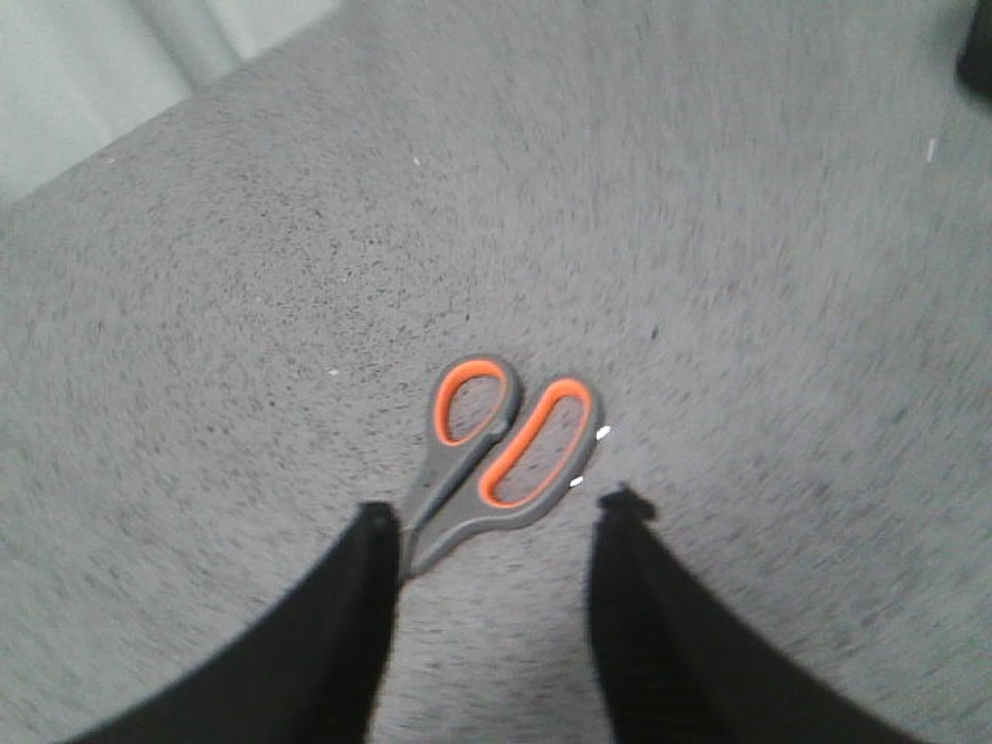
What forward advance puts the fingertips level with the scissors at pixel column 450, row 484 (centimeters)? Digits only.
17.9
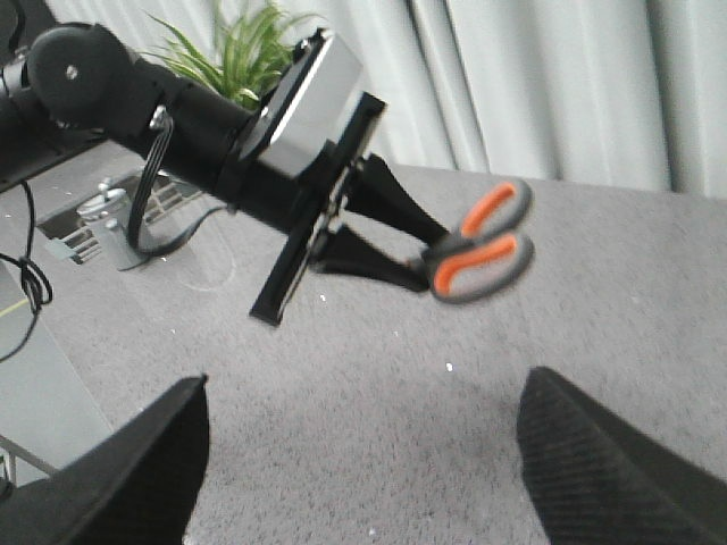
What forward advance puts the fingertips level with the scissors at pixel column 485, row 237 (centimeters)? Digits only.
20.8
